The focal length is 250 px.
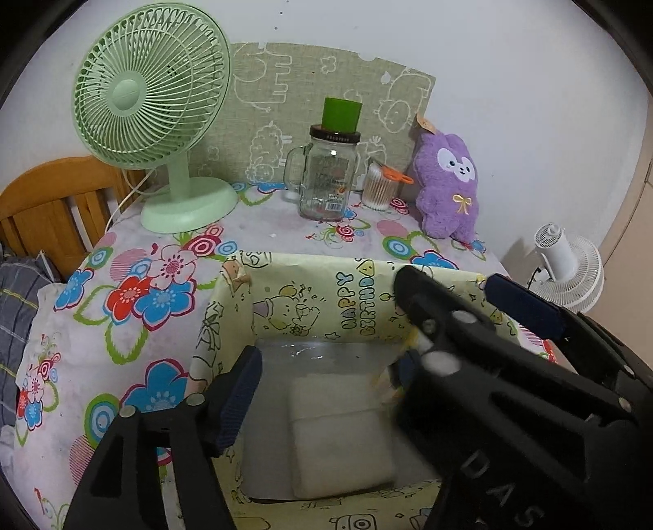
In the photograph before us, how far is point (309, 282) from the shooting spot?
6.42 inches

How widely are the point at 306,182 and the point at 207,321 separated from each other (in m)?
0.283

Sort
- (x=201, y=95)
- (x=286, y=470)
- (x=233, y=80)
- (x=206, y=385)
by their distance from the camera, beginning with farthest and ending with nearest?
(x=233, y=80) > (x=201, y=95) > (x=286, y=470) > (x=206, y=385)

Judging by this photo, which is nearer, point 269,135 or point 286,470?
point 286,470

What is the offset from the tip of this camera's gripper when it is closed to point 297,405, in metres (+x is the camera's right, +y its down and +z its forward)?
(-0.021, 0.045, 0.023)

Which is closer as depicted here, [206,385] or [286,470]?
[206,385]

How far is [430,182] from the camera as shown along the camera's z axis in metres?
0.385

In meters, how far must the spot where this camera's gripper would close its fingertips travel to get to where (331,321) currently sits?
0.058

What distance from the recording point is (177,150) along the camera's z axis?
224 millimetres

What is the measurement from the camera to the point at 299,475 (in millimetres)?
120

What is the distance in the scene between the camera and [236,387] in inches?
3.19

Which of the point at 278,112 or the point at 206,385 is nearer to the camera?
the point at 206,385

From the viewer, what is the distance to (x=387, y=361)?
0.208 m

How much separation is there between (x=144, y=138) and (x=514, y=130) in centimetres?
69.3

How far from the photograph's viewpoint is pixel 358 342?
214mm

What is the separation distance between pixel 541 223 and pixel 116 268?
1041mm

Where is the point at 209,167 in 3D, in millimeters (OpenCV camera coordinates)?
(-237, -232, 417)

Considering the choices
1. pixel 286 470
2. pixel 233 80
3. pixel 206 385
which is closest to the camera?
pixel 206 385

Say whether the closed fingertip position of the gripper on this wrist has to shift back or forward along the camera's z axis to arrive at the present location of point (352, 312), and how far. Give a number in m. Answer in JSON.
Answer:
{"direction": "forward", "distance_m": 0.053}

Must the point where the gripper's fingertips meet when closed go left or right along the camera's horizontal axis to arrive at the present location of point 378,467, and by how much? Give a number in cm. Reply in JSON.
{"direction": "right", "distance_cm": 3.3}

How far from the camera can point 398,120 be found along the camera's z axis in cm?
39.1

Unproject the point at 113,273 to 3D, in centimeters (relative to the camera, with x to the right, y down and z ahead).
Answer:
(-27.6, -1.4, 23.3)

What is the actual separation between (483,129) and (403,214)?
0.290 m

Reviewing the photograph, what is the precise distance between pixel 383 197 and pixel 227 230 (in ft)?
0.887

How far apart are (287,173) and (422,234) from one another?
10.81 inches

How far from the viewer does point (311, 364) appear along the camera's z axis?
19.7cm

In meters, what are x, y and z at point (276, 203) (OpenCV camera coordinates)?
(-0.088, -0.137, 0.401)
